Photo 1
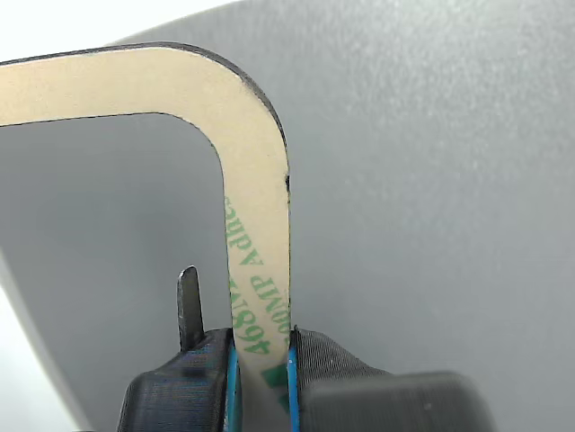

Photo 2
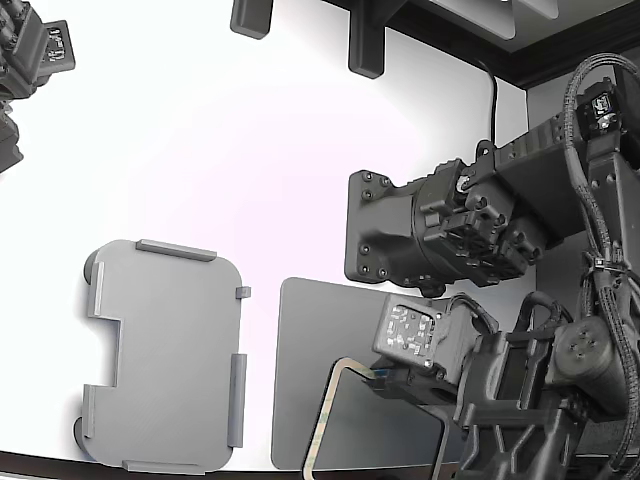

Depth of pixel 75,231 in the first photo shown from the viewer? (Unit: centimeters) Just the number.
22.8
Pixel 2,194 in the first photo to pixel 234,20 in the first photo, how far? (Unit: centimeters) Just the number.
11.7
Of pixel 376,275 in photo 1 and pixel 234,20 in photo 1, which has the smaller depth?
pixel 234,20 in photo 1
